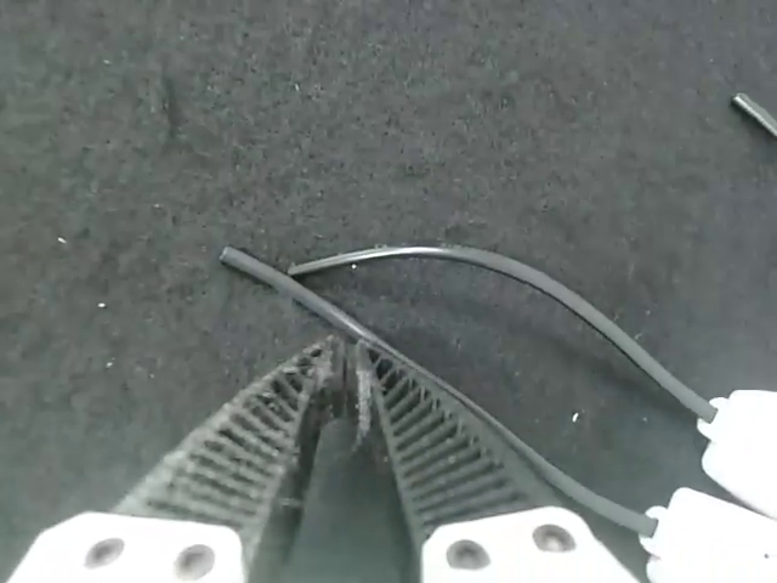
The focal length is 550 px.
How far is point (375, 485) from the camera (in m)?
0.14
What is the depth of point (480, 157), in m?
0.16
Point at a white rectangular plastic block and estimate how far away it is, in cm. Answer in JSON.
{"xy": [741, 456], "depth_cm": 15.1}
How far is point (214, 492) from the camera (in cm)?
8.5
